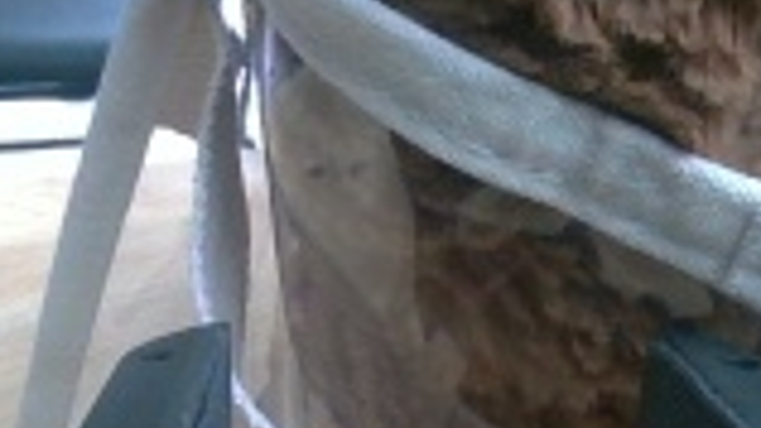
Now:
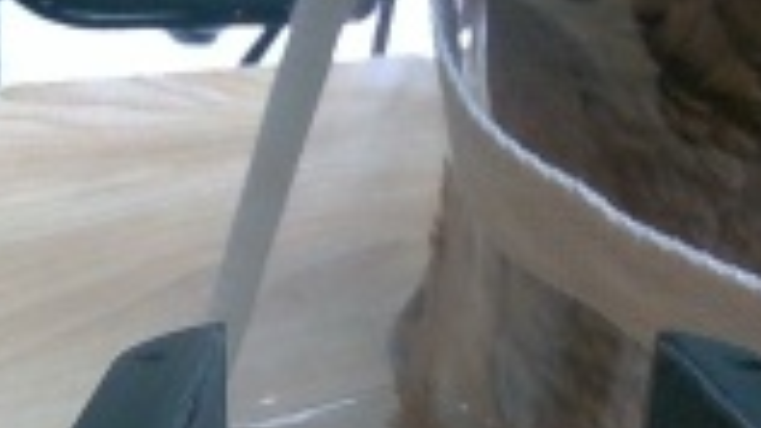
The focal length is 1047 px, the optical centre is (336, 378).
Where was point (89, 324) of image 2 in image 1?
out of view
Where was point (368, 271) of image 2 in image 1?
hidden
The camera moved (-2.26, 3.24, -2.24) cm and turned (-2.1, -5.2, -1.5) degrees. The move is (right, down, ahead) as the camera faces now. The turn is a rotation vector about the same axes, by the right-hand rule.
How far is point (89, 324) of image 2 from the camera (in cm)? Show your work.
In image 1: out of view, so can't triangulate
Depth: about 31.5 cm
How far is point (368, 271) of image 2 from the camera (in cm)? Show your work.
In image 1: hidden, so can't triangulate
Depth: about 37.0 cm
